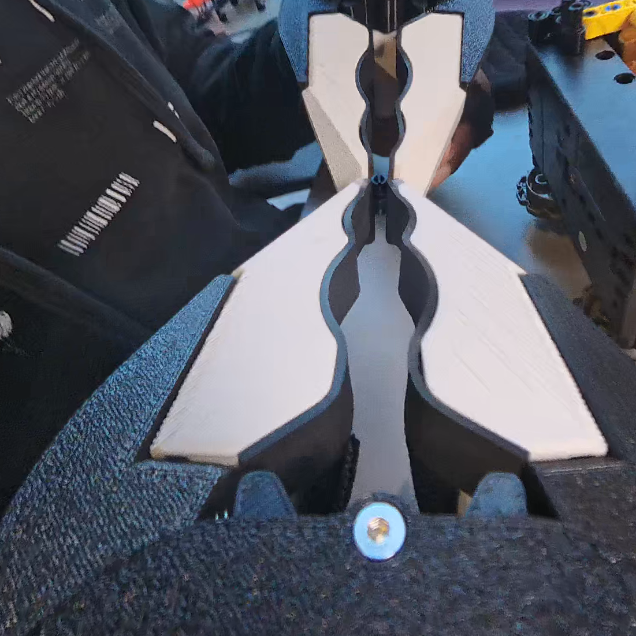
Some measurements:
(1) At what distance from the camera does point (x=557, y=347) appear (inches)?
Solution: 3.0 inches.
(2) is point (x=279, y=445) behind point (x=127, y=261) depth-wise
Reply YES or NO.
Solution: NO
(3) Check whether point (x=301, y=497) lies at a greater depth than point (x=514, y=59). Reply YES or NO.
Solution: NO
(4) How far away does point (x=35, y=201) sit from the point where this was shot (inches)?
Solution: That's 8.1 inches.
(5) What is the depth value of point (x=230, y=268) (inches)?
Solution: 10.5 inches from the camera.
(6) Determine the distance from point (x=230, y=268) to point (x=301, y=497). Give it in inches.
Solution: Somewhere around 4.9 inches.
